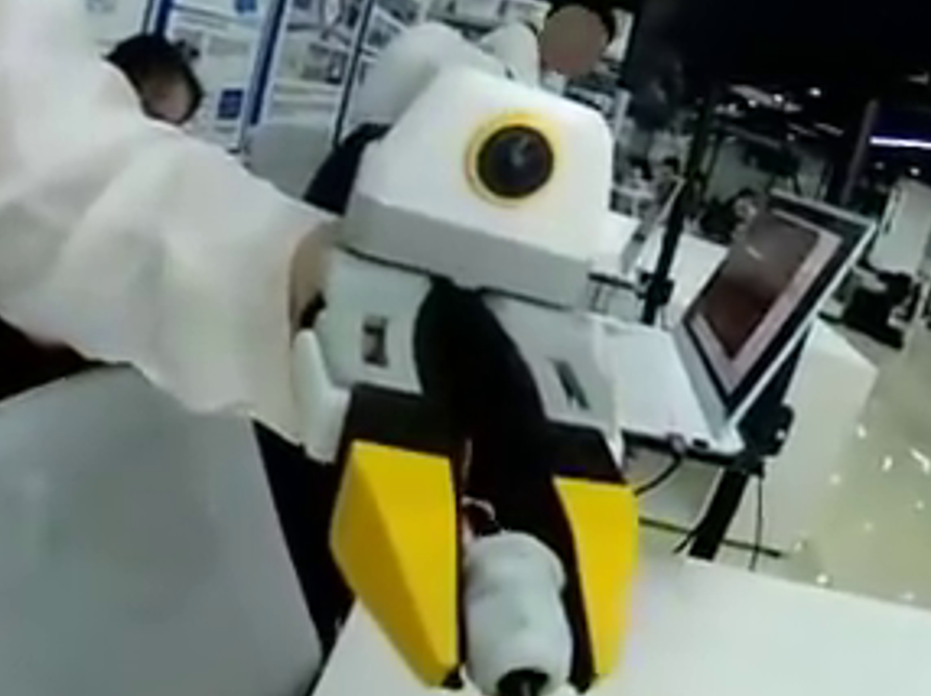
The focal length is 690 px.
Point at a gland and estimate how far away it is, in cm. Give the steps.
Pixel: (509, 603)
Edge pixels: (463, 616), (568, 616)
Size in pixels = 568 - 463 = 105 px
Real size ~ 1.9 cm
Distance from the camera = focal length * real size / size in pixels = 690 * 1.9 / 105 = 12.5 cm
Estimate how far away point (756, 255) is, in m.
0.77
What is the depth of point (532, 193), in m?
0.19
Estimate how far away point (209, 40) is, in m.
1.80
